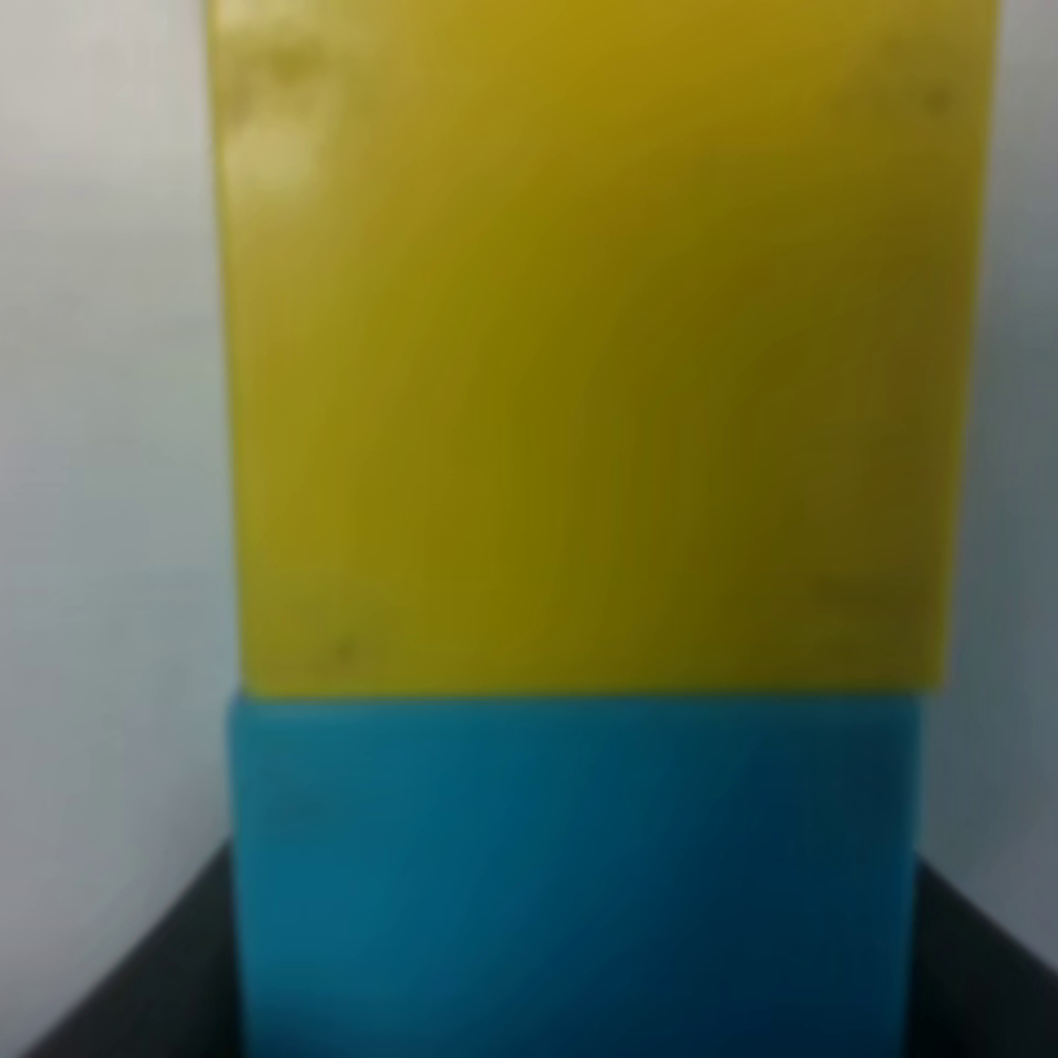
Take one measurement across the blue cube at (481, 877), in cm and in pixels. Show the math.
True size ~ 4.5 cm
Endpoints: (234, 877), (913, 877)
Size in the image = 913 - 234 = 679 px
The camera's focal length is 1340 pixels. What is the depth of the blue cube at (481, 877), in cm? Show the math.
Distance from the camera = focal length * true size / size in the image = 1340 * 4.5 / 679 = 8.9 cm
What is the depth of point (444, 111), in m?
0.08
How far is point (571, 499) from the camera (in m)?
0.08
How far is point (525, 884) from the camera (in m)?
0.09
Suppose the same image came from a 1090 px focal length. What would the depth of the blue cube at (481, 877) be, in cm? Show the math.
Distance from the camera = focal length * true size / size in the image = 1090 * 4.5 / 679 = 7.2 cm
